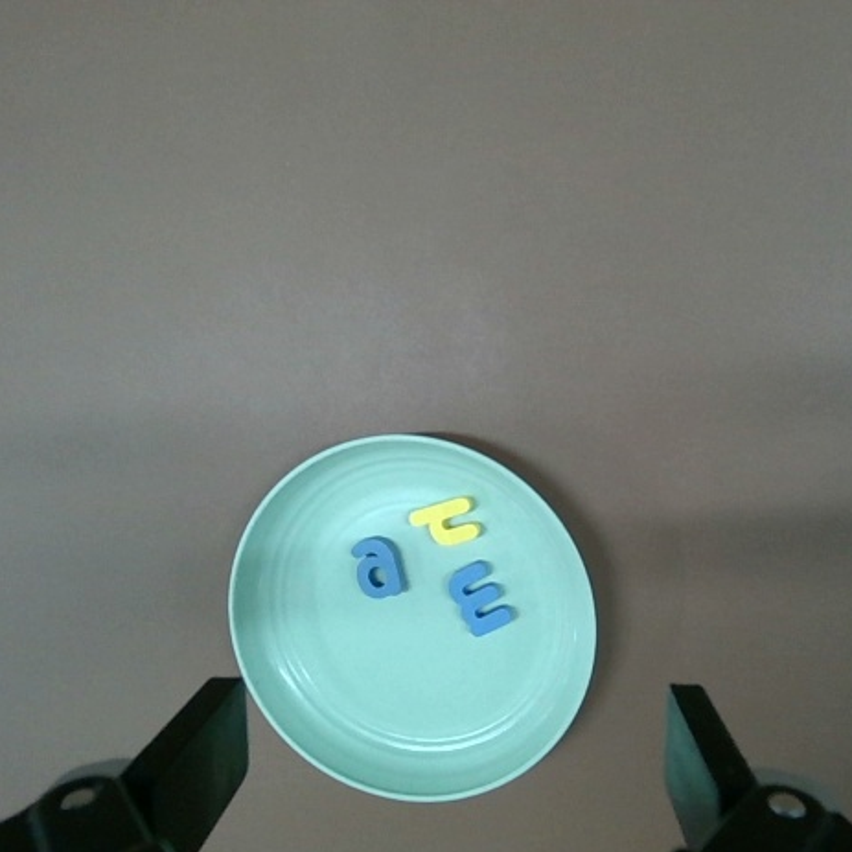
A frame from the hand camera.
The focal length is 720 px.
Could you tell me how far to the left or right the green plate at pixel column 413, row 707 is from the fingers?
Left 4.0 cm
how much further does the gripper need to advance to be level with the green plate at pixel column 413, row 707
22.8 cm
